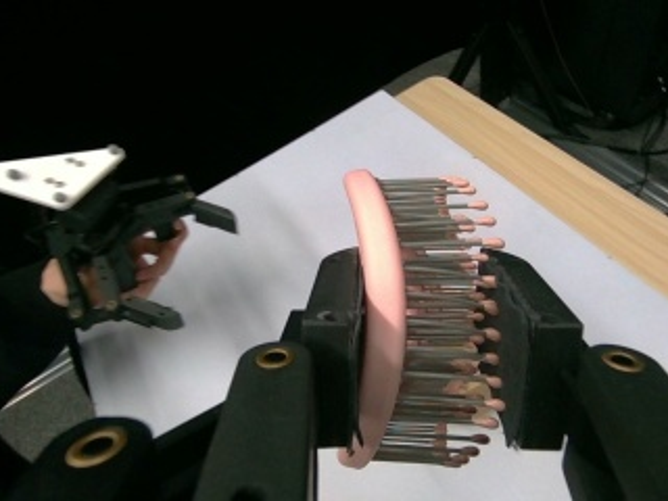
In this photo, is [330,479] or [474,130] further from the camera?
[474,130]

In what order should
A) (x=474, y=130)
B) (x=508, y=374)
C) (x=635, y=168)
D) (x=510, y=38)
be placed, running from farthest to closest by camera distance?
(x=510, y=38)
(x=635, y=168)
(x=474, y=130)
(x=508, y=374)

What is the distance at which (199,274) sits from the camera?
547mm

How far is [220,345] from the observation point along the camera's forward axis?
48.2 cm

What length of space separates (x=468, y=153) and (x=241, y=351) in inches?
13.88

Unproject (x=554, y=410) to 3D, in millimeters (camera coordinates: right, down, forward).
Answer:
(38, 27, 74)

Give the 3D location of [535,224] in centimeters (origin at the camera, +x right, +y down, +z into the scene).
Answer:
(21.5, -2.8, 46.5)

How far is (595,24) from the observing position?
3.988ft

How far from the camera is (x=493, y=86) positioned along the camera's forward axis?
1.51 meters

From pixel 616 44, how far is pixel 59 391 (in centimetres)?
185.8

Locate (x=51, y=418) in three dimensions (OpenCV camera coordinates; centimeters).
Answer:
(-76.9, 46.0, 130.2)

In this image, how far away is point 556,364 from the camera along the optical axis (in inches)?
2.82

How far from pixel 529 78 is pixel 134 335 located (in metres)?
1.42

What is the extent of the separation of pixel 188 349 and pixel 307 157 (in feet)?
0.95

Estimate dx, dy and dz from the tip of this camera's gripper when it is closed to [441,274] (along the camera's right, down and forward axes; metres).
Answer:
(0.005, -0.003, -0.013)

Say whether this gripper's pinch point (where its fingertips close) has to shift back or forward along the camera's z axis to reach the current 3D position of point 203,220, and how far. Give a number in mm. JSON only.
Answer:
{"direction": "forward", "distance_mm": 295}

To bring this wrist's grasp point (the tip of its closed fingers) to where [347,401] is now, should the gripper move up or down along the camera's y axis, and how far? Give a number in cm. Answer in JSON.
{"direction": "down", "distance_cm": 1.7}

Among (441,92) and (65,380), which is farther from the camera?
(65,380)

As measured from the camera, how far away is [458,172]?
53.6cm

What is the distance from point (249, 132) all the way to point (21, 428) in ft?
3.38

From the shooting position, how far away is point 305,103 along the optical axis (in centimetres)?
114.0

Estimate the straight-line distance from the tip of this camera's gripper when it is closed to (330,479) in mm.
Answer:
321

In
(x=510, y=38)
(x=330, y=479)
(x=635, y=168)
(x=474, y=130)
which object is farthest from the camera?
(x=510, y=38)

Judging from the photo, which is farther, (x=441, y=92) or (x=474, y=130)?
(x=441, y=92)

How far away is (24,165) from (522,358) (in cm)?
35.4

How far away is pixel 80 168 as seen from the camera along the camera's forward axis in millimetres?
329

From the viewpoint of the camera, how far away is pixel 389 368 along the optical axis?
0.274ft
